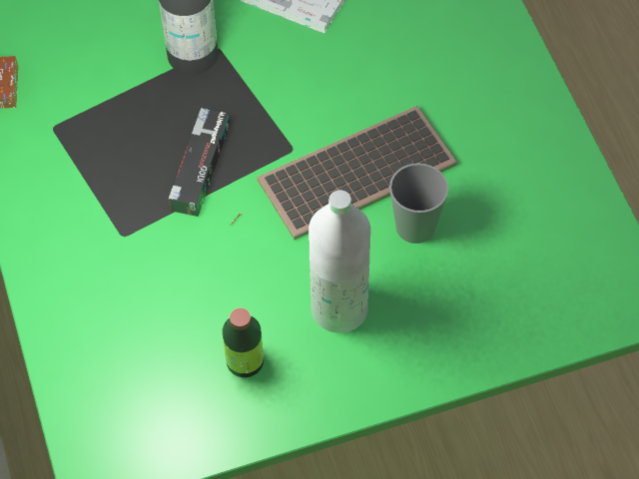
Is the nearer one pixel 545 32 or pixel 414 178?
pixel 414 178

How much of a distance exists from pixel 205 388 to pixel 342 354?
21.5 cm

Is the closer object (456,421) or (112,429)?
(112,429)

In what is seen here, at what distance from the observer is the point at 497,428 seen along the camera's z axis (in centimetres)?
318.7

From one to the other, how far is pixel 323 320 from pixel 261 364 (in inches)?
4.62

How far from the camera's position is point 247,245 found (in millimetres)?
2426

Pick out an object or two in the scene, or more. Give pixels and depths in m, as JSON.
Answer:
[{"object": "keyboard", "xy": [353, 168], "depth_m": 2.481}, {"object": "bottle", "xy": [243, 343], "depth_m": 2.219}]

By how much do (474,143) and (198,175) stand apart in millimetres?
461

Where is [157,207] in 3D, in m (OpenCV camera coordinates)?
(-0.262, -0.052, 2.465)

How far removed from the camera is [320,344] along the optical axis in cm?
233.3

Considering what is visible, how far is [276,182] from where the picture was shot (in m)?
2.471

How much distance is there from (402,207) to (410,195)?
0.099 metres

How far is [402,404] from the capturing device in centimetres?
228.0

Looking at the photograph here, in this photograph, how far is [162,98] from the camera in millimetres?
2578

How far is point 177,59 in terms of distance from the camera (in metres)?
2.576

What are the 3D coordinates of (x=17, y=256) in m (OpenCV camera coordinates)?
(-0.479, 0.028, 2.419)

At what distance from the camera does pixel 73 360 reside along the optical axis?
232.3 cm

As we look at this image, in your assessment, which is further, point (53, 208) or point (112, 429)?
point (53, 208)
